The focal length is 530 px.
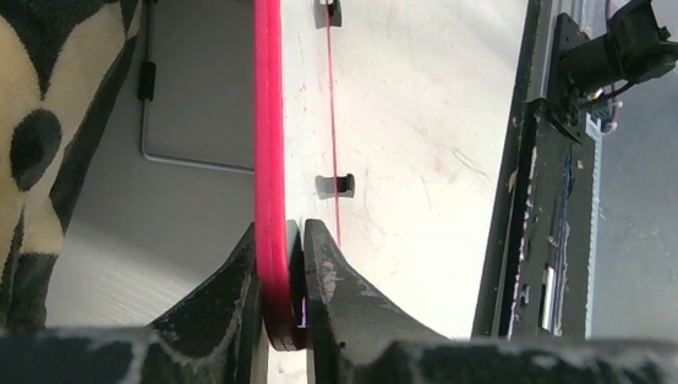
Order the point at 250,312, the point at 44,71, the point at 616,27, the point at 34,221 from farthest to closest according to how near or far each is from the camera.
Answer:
the point at 616,27 → the point at 34,221 → the point at 44,71 → the point at 250,312

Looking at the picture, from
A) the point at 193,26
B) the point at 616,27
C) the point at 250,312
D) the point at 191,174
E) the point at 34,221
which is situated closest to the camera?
the point at 250,312

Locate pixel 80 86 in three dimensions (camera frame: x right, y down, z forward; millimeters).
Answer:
(-109, -45, 212)

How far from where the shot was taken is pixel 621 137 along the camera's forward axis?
77.4 cm

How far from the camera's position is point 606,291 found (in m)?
0.647

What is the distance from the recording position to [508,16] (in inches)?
26.90

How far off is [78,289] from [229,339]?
0.267 m

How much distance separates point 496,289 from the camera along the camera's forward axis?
0.538 metres

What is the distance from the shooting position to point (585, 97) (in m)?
0.721

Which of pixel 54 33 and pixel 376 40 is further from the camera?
pixel 376 40

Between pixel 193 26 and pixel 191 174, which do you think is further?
pixel 193 26

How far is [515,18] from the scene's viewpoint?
0.693 meters

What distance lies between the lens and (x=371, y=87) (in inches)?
19.40

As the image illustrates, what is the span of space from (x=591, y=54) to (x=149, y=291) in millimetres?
610

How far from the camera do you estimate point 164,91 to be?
36.1cm

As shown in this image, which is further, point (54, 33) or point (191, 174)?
point (191, 174)

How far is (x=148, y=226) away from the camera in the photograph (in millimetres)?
333

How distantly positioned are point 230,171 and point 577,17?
64.6 centimetres

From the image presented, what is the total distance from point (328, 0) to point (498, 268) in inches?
12.30

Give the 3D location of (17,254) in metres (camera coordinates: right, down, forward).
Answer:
(-0.136, 0.027, 0.213)

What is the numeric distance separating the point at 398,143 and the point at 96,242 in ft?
0.937

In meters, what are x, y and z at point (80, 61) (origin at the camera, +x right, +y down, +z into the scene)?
(-0.107, -0.054, 0.206)

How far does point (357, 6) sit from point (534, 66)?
29.2cm
